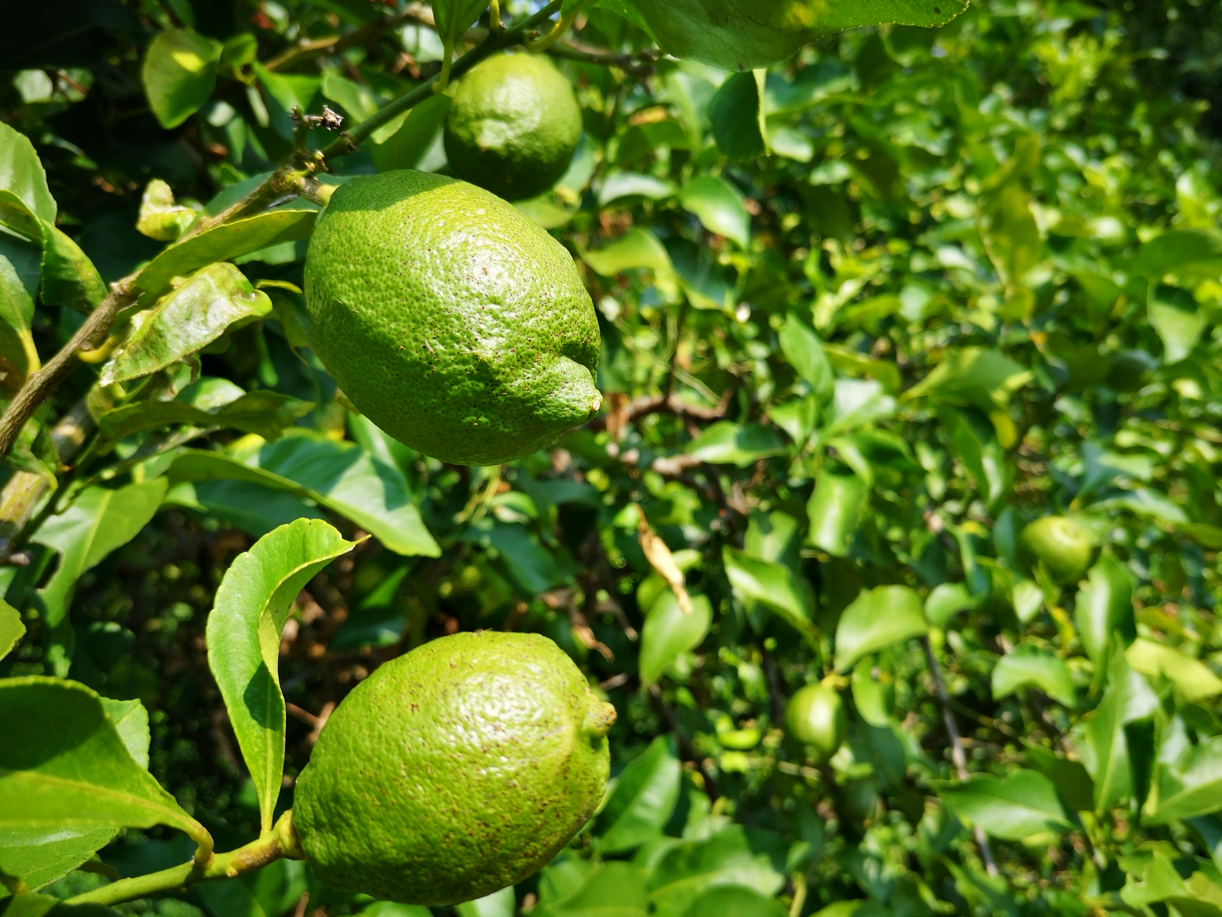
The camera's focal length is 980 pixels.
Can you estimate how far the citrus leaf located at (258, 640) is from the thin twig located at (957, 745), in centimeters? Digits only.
45.7

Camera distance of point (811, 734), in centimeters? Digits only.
45.7

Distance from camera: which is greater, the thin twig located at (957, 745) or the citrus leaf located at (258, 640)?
thin twig

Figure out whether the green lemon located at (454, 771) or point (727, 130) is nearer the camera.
green lemon located at (454, 771)

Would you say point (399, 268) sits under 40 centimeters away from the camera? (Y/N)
Y

